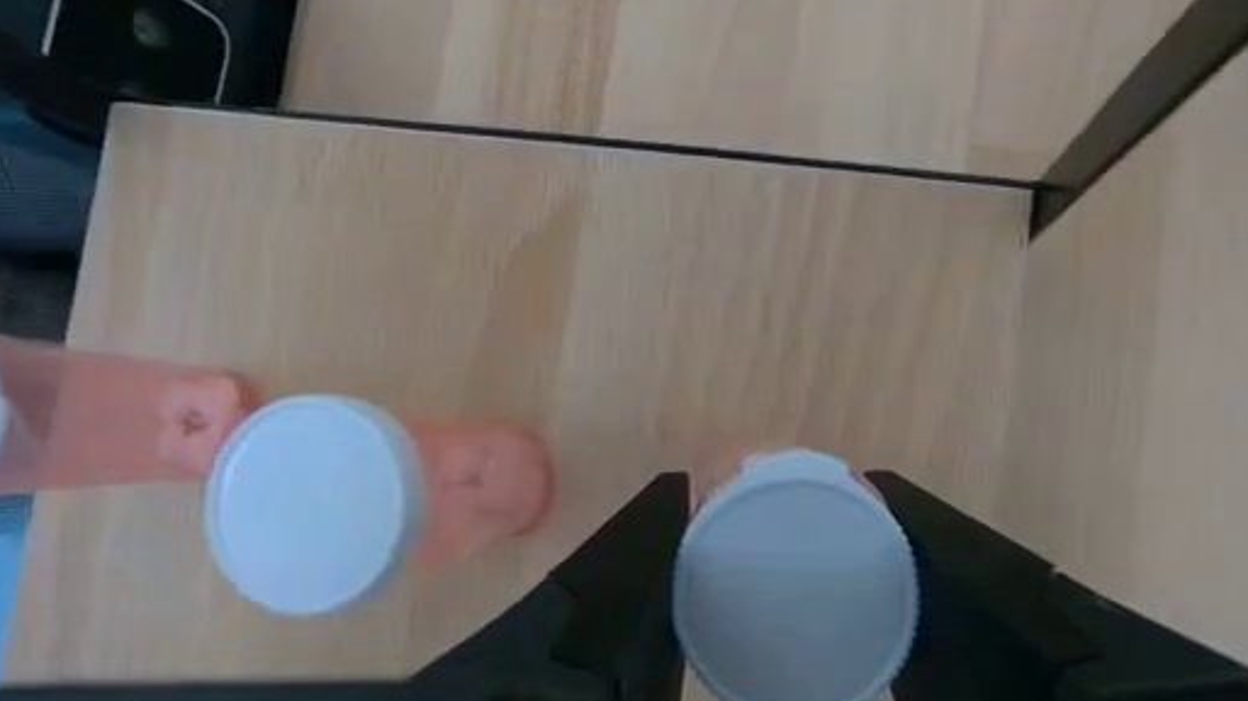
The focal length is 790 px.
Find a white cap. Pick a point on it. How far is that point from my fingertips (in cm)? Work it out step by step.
Where the fingertips would meet: pixel (796, 511), depth ~ 10.9 cm
White cap: pixel (796, 570), depth ~ 7.9 cm
Forward = object depth - fingertip depth = 7.9 - 10.9 = -3.0 cm
Right of the fingertips ~ -0.3 cm
Down from the fingertips ~ 0.1 cm
Distance = sqrt(forward**2 + right**2 + down**2) = sqrt((-3.0)**2 + (-0.3)**2 + 0.1**2) = 3.0 cm
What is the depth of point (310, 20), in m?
0.223
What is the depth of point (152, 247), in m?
0.168
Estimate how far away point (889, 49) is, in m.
0.197
